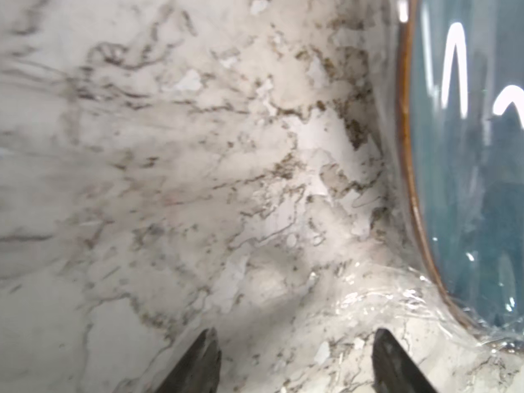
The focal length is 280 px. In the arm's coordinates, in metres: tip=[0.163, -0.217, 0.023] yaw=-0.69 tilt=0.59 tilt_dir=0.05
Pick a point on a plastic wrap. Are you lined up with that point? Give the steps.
Plastic wrap: pixel (522, 40)
Spot straight below the gripper: (274, 320)
Gap right in the image: about 0.100 m
Gap up in the image: about 0.102 m
Image right, in the arm's axes = (cos(yaw), sin(yaw)) = (cos(-0.69), sin(-0.69)) = (0.771, -0.637)
Image up, in the arm's axes = (-sin(yaw), cos(yaw)) = (0.637, 0.771)
Move = gap right * image right + gap up * image up = 0.100 * (0.771, -0.637) + 0.102 * (0.637, 0.771) = (0.142, 0.015) m
Goal = tip + move = (0.163, -0.217) + (0.142, 0.015) = (0.305, -0.202) m
Distance to move = sqrt(0.142^2 + 0.015^2) = 0.143 m
Lined up (within 0.02 m)? 0.143 >= 0.02, so no
